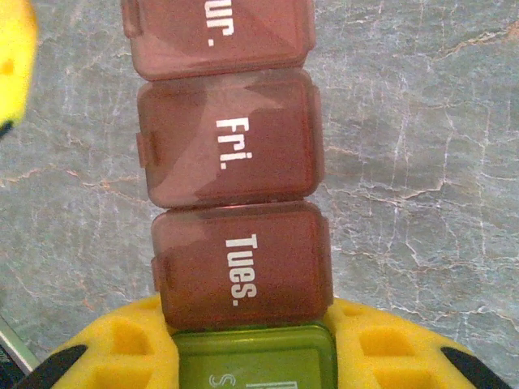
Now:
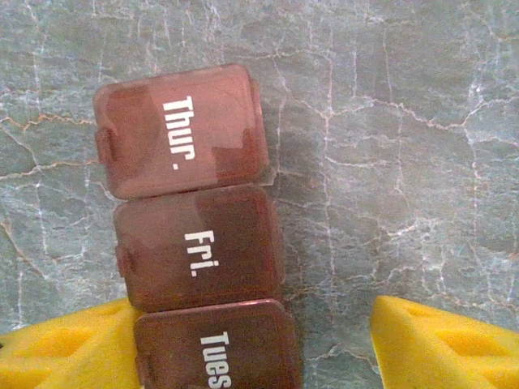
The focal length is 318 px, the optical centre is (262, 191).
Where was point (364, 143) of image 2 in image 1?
[514, 163]
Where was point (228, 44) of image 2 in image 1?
[412, 100]
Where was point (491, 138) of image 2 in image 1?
out of view
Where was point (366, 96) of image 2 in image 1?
[518, 130]
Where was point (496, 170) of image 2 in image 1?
out of view
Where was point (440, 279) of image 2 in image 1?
out of view
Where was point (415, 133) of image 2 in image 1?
out of view
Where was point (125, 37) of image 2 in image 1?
[345, 99]
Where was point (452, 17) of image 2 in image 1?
out of view
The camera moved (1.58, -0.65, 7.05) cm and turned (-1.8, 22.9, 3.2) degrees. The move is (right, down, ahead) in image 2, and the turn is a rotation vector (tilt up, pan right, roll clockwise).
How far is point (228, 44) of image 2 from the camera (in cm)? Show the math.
Same point in image 1: (412, 100)
Lens distortion: small
Corrected for the turn = (412, 100) rotated by (1.8, -22.9, -3.2) degrees = (271, 94)
Parallax in y = 94 - 44 = 50 px
Pixels from centre = 94 - 191 = -97 px
Depth = (focal length * move down - pixels from centre * move ahead) / parallax = (318 * (-0.65) - (-97) * 7.05) / 50 = (-206.7 - (-683.85)) / 50 = 477.15 / 50 = 9.5 cm
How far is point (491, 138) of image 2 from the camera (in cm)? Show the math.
Same point in image 1: out of view, so can't triangulate
Depth by eye ~ 9.4 cm
